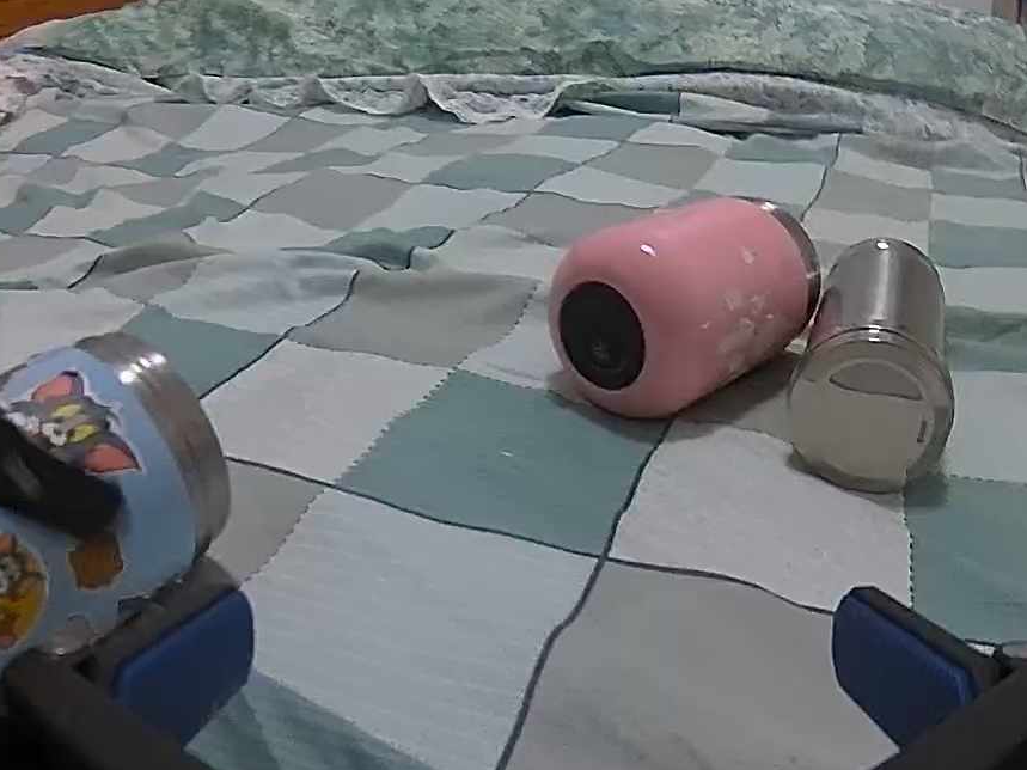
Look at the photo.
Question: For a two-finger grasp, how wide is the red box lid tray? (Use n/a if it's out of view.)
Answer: n/a

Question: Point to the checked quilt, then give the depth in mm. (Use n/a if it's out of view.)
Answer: (784,573), 272mm

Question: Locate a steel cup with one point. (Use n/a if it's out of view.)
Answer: (874,382)

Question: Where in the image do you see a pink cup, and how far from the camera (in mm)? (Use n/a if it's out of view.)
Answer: (683,304), 342mm

